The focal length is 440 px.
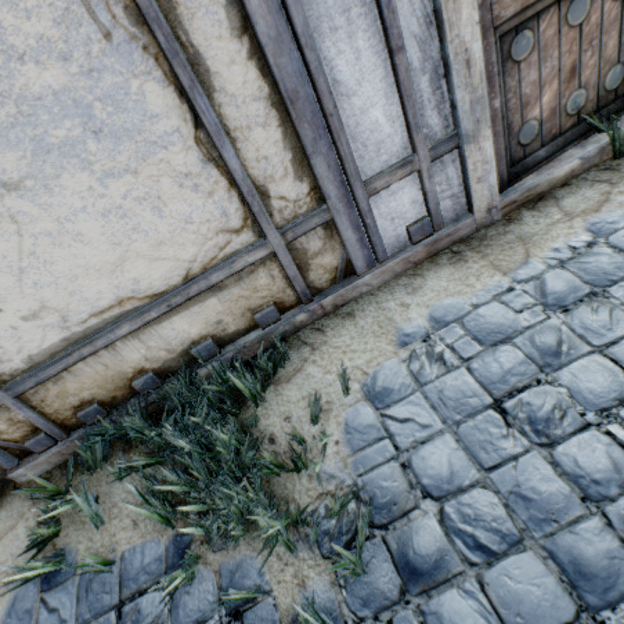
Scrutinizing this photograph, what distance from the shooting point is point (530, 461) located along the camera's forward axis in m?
1.96

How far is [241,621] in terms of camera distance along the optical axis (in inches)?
75.5

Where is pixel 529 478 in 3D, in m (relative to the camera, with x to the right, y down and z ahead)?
(0.85, 0.65, 1.93)

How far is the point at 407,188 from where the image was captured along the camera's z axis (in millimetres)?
2549

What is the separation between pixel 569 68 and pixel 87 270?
284 centimetres

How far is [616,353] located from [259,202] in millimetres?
1758

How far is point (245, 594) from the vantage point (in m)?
1.86

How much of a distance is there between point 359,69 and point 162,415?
212cm

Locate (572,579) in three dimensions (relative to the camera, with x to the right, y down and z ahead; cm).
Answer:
(87, 90, 169)

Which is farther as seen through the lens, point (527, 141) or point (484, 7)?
point (527, 141)

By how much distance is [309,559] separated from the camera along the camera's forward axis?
78.3 inches

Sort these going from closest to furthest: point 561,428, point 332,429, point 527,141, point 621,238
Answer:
1. point 561,428
2. point 332,429
3. point 621,238
4. point 527,141

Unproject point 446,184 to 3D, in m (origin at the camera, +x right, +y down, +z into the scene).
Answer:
(0.77, -0.75, 2.63)

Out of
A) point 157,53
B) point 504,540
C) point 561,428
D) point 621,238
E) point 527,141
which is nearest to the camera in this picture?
point 157,53

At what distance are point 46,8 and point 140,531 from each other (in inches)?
95.5

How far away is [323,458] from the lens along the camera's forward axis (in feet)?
7.10

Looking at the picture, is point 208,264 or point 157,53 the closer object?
point 157,53

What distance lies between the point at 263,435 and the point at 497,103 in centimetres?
218

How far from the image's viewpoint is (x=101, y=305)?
2282 mm

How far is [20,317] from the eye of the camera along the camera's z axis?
7.06 ft

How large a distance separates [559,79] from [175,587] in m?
3.26

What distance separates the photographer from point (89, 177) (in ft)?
6.12

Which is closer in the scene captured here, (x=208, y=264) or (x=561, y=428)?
(x=561, y=428)
